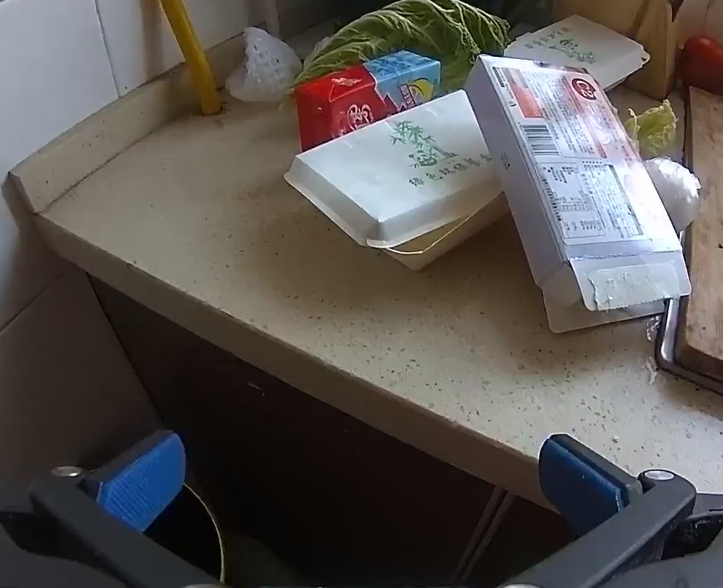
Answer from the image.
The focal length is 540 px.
measured distance the surface at (289,78) to the surface at (58,32): 197 mm
the surface at (702,326) distance to camera: 236 mm
point-to-point distance the surface at (480,361)–the surface at (702,326): 119 mm
